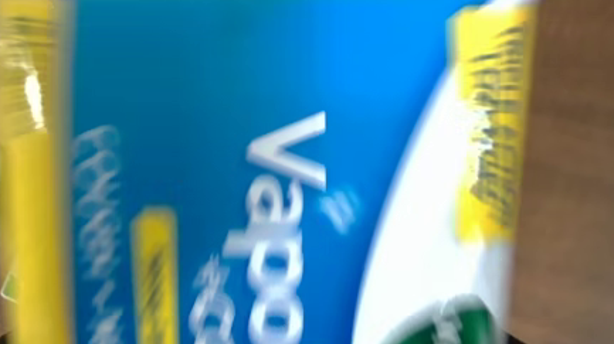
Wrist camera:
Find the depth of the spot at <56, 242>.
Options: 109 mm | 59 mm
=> 59 mm
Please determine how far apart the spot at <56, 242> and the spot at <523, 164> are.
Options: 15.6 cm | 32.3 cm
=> 32.3 cm
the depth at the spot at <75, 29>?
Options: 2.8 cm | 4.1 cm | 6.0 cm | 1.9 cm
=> 6.0 cm
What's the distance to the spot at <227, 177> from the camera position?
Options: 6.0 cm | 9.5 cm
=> 6.0 cm
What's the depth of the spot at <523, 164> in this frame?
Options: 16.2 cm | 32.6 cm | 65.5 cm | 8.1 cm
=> 32.6 cm
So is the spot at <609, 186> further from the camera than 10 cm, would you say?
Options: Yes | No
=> Yes
